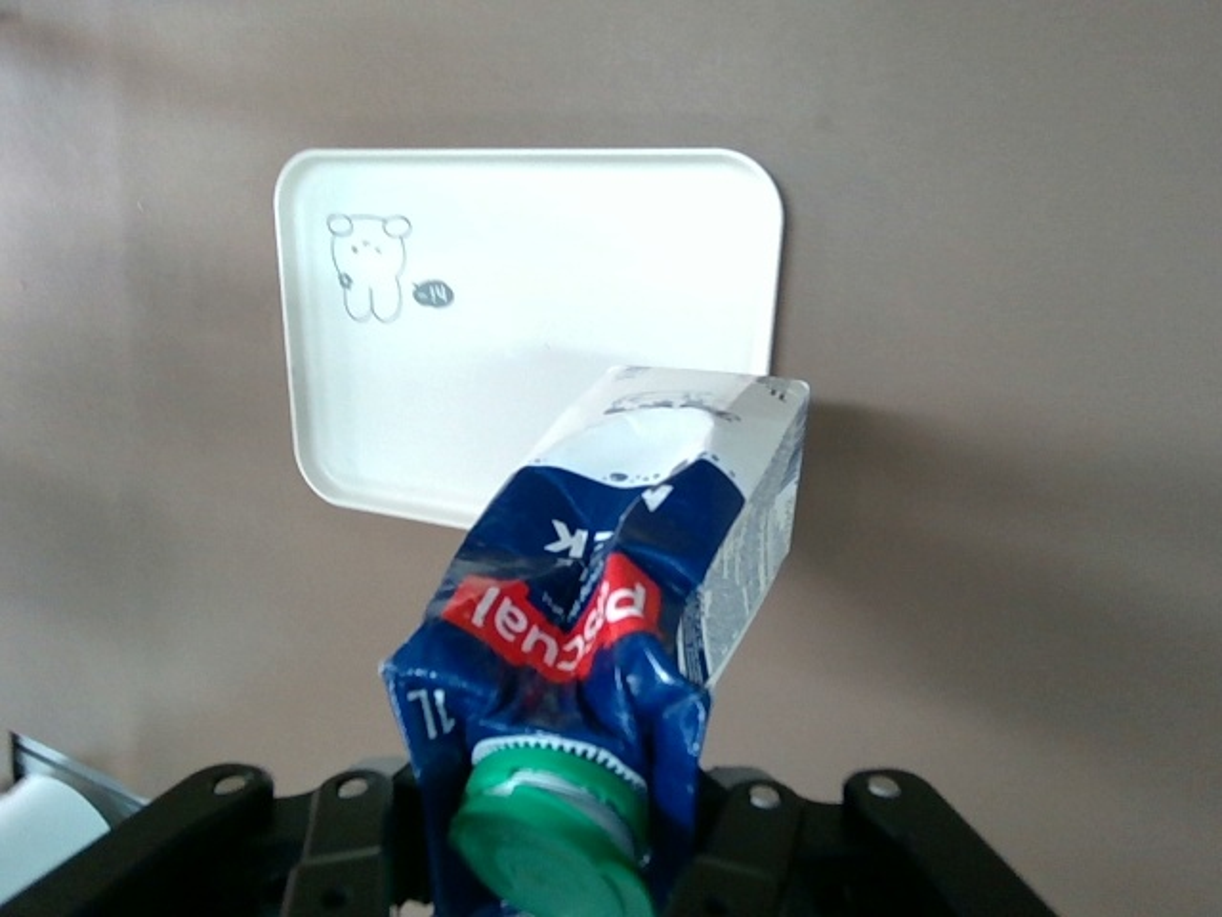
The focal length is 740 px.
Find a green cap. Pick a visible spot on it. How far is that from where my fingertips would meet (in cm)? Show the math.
Where the fingertips would meet: pixel (567, 730), depth ≈ 16.4 cm
Green cap: pixel (548, 830), depth ≈ 9.6 cm
Ahead = object depth - fingertip depth = 9.6 - 16.4 = -6.8 cm
Right of the fingertips ≈ 0.2 cm
Down from the fingertips ≈ -1.2 cm
Straight-line distance = sqrt(ahead^2 + right^2 + down^2) = sqrt((-6.8)^2 + 0.2^2 + (-1.2)^2) = 6.9 cm
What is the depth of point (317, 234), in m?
0.458
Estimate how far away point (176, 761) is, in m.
0.646
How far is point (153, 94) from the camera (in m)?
0.475
